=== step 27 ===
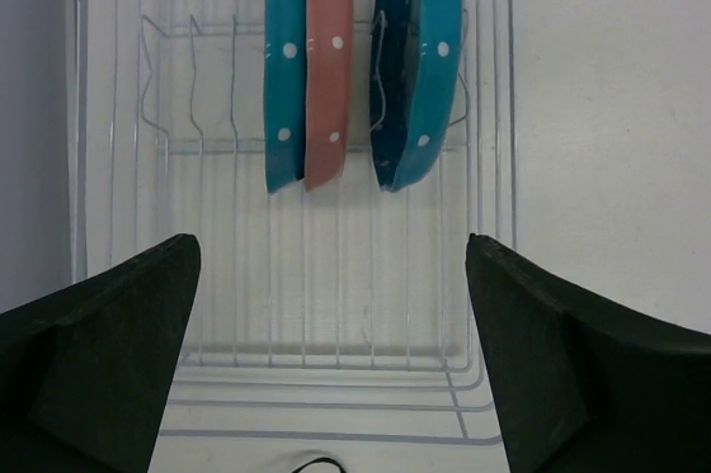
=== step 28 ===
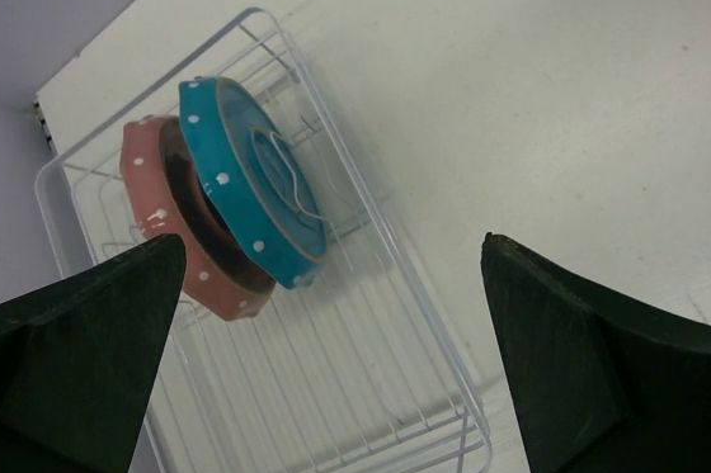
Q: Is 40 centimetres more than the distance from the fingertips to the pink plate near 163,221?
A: Yes.
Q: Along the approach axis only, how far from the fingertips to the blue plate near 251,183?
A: About 12.8 centimetres along the axis.
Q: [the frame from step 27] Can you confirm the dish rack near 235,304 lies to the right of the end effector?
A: No.
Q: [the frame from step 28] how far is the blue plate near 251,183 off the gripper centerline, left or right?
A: I'd say 5.8 centimetres to the left.
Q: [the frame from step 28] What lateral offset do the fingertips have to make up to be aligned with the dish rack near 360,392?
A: About 1.5 centimetres to the right.
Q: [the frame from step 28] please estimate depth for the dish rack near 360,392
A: Depth: 46.2 centimetres.
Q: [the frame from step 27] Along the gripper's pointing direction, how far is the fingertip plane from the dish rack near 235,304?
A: About 12.0 centimetres along the axis.
